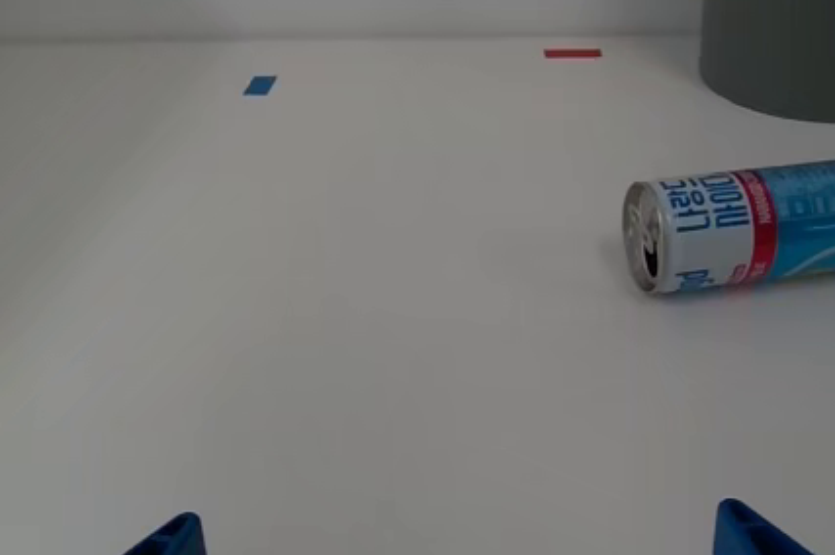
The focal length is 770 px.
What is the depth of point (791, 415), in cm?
30.2
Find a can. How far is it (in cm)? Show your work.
Position in the image: (779, 225)
Edge pixels: (770, 168), (783, 280)
Apparent size = √((783 - 770)² + (280 - 168)²) = 113 px
Actual size ≈ 5.2 cm
Distance from the camera = focal length · actual size / apparent size = 770 · 5.2 / 113 = 35.4 cm
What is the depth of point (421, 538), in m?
0.26
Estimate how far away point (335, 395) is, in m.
0.32
